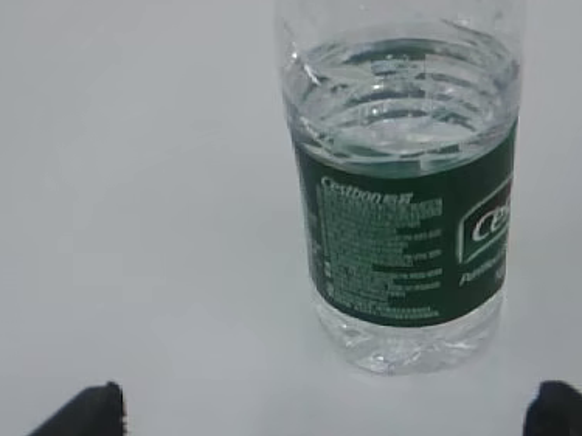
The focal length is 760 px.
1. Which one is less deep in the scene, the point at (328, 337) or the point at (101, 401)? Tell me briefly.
the point at (101, 401)
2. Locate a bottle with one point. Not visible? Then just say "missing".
(407, 169)
